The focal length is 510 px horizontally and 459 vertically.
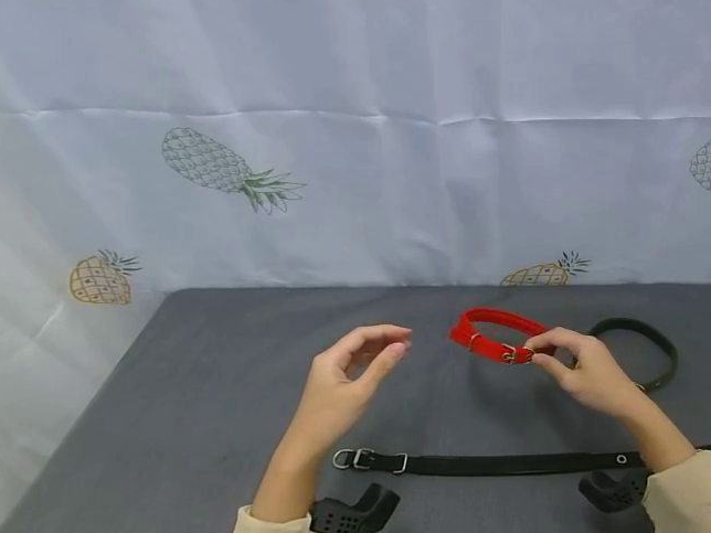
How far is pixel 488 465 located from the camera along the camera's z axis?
19.66 inches

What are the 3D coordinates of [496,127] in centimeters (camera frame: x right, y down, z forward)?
(15.0, -16.8, 53.3)

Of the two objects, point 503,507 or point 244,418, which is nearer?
point 503,507

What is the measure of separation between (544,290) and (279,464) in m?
0.443

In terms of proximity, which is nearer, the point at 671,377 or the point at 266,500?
the point at 266,500

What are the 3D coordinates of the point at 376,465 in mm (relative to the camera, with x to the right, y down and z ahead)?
(21, 221, 522)

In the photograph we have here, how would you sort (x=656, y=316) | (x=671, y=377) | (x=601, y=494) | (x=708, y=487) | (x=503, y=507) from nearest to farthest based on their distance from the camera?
(x=708, y=487), (x=601, y=494), (x=503, y=507), (x=671, y=377), (x=656, y=316)

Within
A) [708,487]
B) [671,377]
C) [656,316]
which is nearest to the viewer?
[708,487]

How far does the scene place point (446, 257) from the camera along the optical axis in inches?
26.49

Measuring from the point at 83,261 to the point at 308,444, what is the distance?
55.0 cm

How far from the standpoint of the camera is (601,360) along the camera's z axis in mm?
412

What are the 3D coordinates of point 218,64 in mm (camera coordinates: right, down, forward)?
(-132, -226, 565)

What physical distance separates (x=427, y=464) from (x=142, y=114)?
1.675 ft

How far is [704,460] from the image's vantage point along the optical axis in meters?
0.344

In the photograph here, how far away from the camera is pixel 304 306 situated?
0.746 m

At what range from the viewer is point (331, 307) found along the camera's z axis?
0.739 meters

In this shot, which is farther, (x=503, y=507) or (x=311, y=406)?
(x=503, y=507)

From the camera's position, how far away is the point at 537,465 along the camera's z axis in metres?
0.487

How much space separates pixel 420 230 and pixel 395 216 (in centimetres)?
3.7

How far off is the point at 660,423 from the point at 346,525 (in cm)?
25.9

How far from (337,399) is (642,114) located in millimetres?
438

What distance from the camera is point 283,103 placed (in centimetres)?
58.2

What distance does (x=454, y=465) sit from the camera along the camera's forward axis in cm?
50.5
